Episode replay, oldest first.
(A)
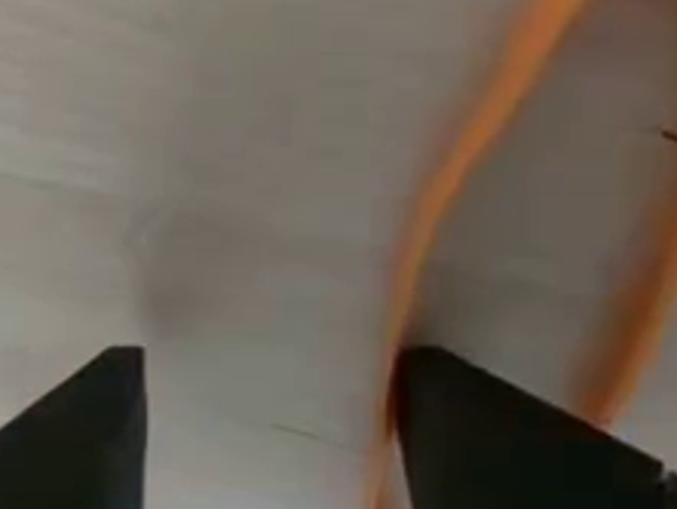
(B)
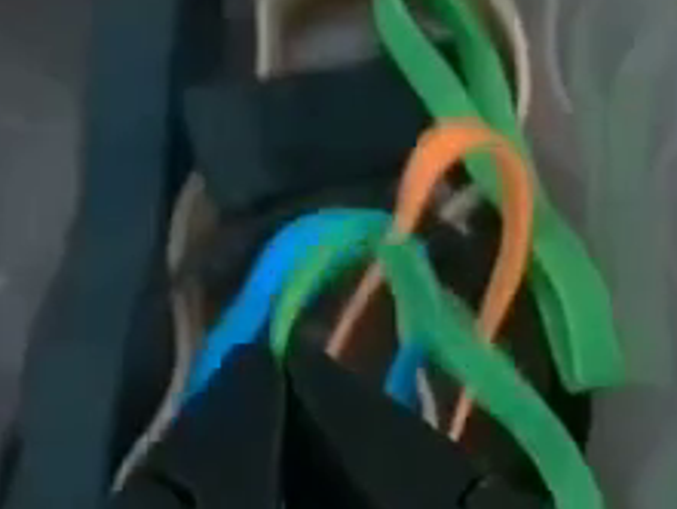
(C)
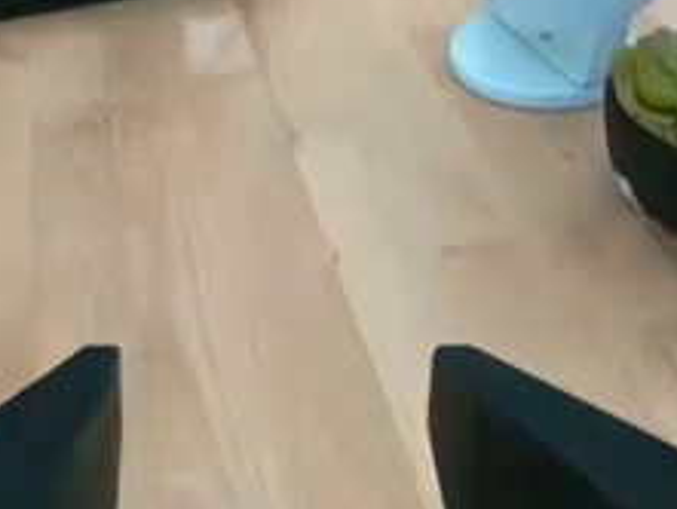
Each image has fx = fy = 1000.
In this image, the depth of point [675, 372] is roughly 40.9 cm.
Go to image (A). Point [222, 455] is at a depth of 10.5 cm.
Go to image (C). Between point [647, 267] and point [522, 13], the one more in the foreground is point [647, 267].
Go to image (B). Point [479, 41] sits 16.9 cm from the camera.
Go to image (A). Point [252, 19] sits 8.1 cm from the camera.
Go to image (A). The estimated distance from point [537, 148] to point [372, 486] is 4.3 cm.
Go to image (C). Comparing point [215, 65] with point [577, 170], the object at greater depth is point [215, 65].
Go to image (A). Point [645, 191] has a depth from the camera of 9.1 cm.
